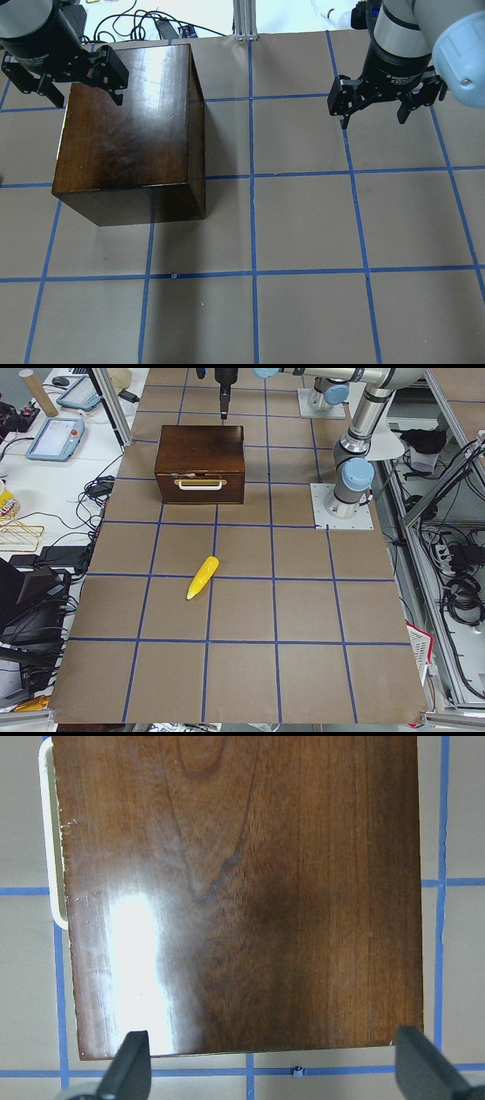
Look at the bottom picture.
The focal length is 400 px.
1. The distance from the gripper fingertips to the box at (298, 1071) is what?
Distance is 40.6cm.
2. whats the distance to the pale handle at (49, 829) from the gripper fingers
Around 31.3cm, I'd say.
